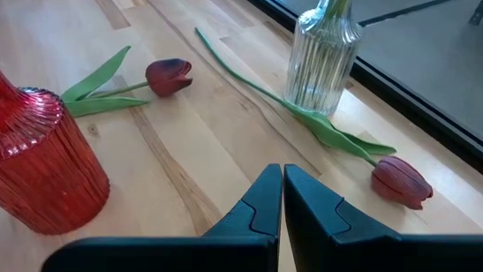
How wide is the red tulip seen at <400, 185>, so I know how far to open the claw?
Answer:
To fit around the red tulip seen at <400, 185>, the fingers should spread 1.2 inches.
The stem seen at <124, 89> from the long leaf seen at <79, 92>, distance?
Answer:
A straight line from the stem seen at <124, 89> to the long leaf seen at <79, 92> would be 1.6 inches long.
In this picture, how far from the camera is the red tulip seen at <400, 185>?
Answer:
The camera sees the red tulip seen at <400, 185> at a depth of 8.5 inches.
